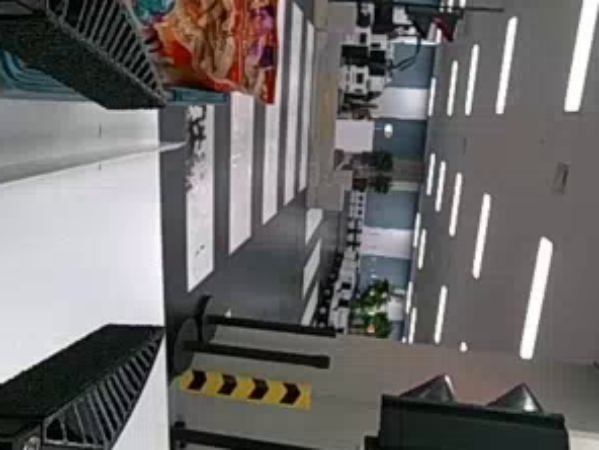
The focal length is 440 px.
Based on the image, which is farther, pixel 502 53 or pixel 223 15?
pixel 502 53

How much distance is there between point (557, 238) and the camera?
3.766 meters

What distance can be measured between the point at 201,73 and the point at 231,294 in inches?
127.34

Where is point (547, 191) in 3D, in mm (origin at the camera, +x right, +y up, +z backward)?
(2366, 319, -4057)

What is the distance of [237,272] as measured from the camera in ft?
11.908

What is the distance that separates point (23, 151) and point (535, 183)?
15.775 ft

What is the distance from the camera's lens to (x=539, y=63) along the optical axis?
4.564 m

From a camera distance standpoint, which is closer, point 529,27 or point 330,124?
point 529,27

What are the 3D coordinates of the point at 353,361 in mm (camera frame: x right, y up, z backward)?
(363, -919, -2952)

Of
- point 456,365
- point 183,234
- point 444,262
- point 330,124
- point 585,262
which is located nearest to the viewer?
point 183,234

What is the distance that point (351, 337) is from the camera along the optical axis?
3.262 meters

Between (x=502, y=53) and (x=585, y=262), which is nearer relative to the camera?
(x=585, y=262)

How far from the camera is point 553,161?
3977 millimetres

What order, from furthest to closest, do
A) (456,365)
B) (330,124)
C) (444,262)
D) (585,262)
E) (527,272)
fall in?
(444,262) → (330,124) → (527,272) → (585,262) → (456,365)

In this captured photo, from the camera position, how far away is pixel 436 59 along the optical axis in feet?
41.409

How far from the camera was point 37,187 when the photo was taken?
1.424 ft

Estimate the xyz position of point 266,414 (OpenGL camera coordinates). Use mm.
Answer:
(-188, -1086, -2541)

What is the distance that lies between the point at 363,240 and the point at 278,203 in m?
9.738

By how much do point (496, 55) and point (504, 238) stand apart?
2931 millimetres

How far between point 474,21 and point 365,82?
2355 mm

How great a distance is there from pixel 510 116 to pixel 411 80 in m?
8.301

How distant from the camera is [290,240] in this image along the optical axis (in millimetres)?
5715

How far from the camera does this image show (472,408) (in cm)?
170.9
